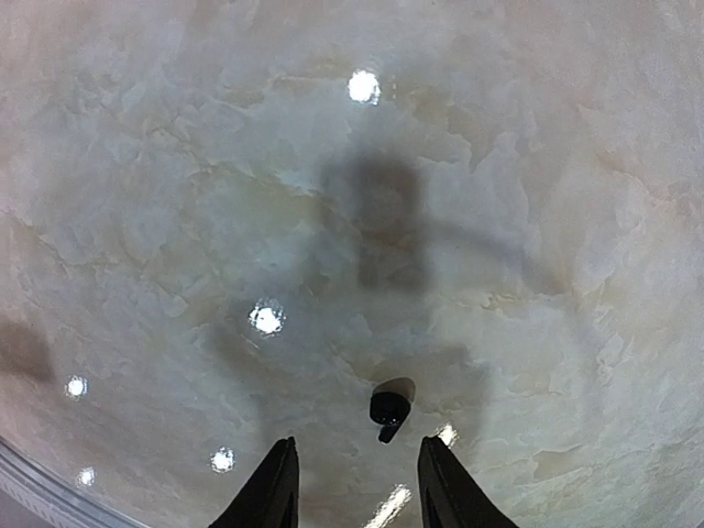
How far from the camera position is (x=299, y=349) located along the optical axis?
0.505 ft

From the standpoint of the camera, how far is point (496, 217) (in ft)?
0.443

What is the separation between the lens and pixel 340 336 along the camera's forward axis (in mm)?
151

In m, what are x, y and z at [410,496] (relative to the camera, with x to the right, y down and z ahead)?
(0.032, 0.133, 0.183)

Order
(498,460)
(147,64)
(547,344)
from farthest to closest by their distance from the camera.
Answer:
(498,460) → (547,344) → (147,64)

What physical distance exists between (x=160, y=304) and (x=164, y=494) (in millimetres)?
147

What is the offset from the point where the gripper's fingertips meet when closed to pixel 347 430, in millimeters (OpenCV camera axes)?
(-4, 28, 74)

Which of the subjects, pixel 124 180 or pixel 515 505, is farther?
pixel 515 505

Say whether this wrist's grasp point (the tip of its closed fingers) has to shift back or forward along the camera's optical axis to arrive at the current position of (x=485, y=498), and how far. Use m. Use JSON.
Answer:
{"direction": "back", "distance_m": 0.032}

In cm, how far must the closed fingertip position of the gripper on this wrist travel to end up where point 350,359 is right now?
6.3

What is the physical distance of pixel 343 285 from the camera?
0.475ft

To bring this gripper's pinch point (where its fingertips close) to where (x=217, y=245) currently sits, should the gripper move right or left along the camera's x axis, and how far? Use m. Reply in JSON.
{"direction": "left", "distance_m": 0.055}

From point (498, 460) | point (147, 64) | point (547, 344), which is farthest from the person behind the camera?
point (498, 460)

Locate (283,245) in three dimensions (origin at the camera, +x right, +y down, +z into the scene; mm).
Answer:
(-27, -6, 140)

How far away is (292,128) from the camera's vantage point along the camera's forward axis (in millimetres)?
127

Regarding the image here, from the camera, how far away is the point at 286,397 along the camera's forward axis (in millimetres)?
162

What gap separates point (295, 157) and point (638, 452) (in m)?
0.270

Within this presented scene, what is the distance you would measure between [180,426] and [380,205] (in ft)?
0.498

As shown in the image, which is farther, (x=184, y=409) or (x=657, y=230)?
(x=184, y=409)

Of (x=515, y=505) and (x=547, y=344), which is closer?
(x=547, y=344)

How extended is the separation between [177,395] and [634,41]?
0.878 ft

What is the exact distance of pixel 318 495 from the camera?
18.4cm

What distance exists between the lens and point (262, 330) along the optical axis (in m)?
0.152

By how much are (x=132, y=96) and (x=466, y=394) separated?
19.3cm

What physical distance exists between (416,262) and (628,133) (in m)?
0.108

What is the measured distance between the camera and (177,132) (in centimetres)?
12.8

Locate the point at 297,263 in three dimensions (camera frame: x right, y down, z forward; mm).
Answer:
(-21, 0, 142)
